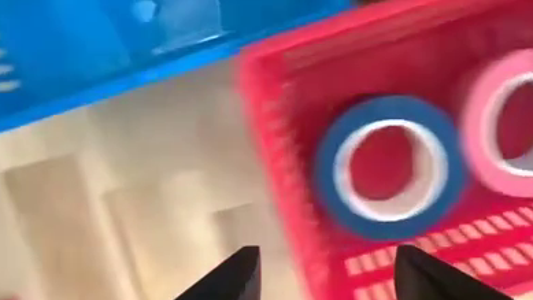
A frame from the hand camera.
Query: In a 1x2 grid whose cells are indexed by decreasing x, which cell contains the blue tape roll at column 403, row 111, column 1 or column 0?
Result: column 0
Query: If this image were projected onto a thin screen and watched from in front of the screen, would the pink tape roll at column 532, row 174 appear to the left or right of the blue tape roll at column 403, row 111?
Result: right
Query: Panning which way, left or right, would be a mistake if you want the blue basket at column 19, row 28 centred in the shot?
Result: right
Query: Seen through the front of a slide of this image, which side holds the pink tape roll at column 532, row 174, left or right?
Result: right
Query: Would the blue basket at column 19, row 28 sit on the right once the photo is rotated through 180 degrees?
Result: yes
